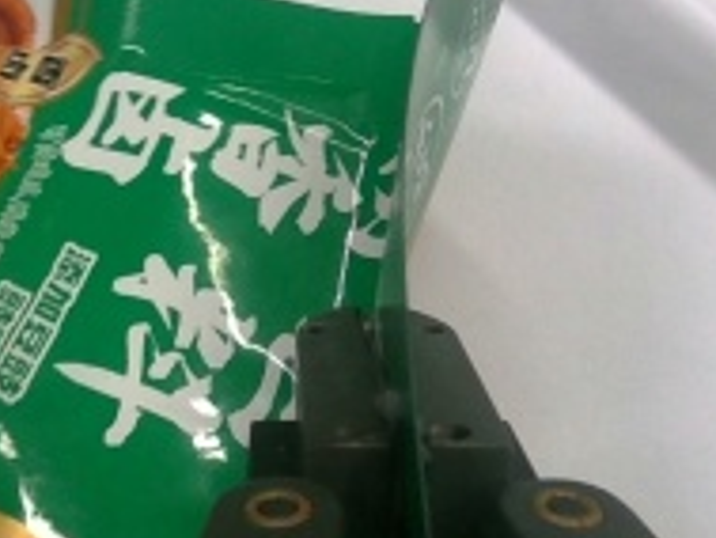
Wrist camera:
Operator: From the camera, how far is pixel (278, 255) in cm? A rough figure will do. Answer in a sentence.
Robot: I'd estimate 15 cm.
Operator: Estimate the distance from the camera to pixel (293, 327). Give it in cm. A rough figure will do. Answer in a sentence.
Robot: Its depth is about 14 cm.
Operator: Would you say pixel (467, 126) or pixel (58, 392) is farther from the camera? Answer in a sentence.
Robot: That would be pixel (467, 126).
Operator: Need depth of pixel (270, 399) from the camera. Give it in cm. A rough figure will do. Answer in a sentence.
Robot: It's about 13 cm away.
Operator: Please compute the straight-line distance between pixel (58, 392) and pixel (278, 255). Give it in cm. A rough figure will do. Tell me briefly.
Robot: ~4 cm
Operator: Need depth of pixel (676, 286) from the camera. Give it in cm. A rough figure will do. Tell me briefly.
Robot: About 16 cm.
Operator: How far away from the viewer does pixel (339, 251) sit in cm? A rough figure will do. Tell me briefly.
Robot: 15 cm or so.
